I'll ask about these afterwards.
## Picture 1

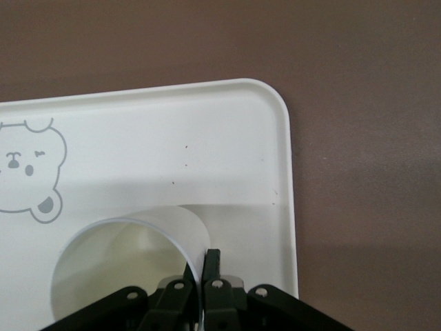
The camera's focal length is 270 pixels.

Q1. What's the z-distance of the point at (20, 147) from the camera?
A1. Looks like 23.3cm.

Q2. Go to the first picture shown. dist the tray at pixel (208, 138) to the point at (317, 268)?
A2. roughly 12.7cm

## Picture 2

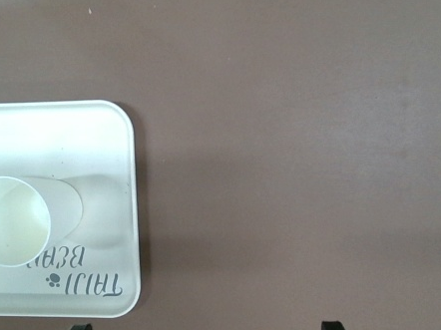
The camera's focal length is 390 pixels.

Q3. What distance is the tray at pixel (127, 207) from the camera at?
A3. Depth: 39.4cm.

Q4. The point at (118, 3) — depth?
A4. The camera is 39.0cm from the point at (118, 3).

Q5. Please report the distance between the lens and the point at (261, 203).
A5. Looks like 38.2cm.

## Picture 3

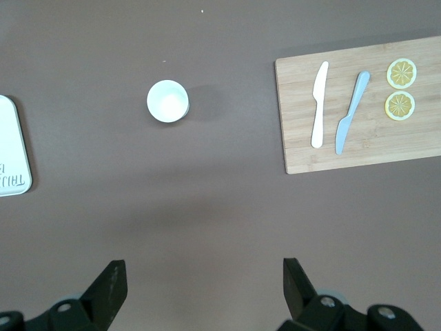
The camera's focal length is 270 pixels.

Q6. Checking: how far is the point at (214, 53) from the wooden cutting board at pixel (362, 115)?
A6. I'd say 33.2cm.

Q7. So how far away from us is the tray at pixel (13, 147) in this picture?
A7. Depth: 59.0cm.

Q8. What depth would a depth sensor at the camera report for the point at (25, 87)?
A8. About 57.5cm from the camera.

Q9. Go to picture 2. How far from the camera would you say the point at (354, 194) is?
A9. Close to 37.2cm.

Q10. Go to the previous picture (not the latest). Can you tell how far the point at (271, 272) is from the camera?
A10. It's roughly 38.4cm from the lens.

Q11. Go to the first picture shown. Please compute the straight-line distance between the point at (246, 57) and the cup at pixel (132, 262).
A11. About 17.4cm, straight-line.

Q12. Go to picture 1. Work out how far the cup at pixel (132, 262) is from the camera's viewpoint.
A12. I'd estimate 18.2cm.

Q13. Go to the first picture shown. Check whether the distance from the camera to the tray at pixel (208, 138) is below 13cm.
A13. no

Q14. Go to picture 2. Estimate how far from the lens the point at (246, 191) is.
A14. That's 38.3cm.

